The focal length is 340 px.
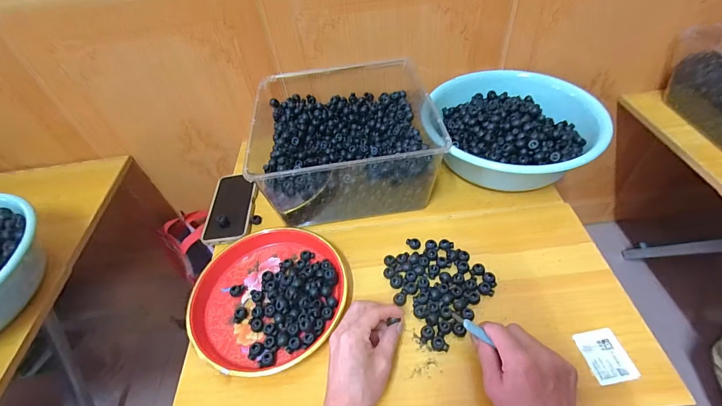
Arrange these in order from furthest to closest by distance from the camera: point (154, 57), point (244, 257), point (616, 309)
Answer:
1. point (154, 57)
2. point (244, 257)
3. point (616, 309)

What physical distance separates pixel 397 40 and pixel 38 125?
2.326 ft

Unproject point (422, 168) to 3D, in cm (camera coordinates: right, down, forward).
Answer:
(9.4, -5.2, 52.3)

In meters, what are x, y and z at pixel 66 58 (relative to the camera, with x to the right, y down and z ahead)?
(-0.497, -0.243, 0.579)

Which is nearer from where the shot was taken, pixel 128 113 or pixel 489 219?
pixel 489 219

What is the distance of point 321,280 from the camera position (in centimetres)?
49.5

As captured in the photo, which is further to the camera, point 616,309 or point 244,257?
point 244,257

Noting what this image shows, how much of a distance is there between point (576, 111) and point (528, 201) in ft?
0.597

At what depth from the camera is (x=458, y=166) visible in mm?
631

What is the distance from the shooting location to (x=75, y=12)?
53.5cm

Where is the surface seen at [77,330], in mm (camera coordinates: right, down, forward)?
(-763, 342, 924)

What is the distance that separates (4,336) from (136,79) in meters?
0.452

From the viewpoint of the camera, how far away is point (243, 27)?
22.54 inches

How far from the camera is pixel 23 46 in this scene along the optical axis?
0.543 metres

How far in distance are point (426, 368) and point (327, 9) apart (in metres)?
0.565

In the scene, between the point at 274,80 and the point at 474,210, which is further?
the point at 274,80

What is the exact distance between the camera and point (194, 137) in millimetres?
728

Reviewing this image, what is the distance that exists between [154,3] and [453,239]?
59.7 centimetres

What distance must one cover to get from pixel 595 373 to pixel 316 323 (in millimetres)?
339

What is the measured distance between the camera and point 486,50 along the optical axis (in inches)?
25.29

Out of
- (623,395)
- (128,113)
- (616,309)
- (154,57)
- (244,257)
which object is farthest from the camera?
(128,113)

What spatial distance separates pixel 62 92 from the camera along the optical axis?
62.0cm

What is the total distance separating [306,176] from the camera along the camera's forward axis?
1.736 feet
